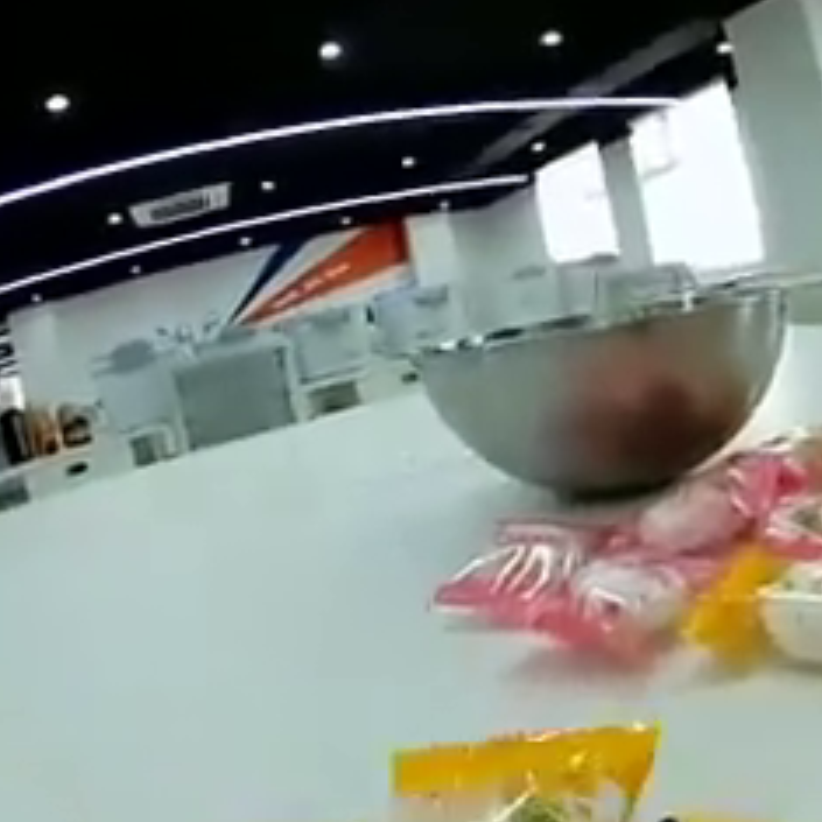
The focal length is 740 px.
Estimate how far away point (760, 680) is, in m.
0.180
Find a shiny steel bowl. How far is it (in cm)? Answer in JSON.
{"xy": [575, 407], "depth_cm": 30.6}
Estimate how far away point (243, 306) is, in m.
5.930
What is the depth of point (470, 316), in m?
2.618
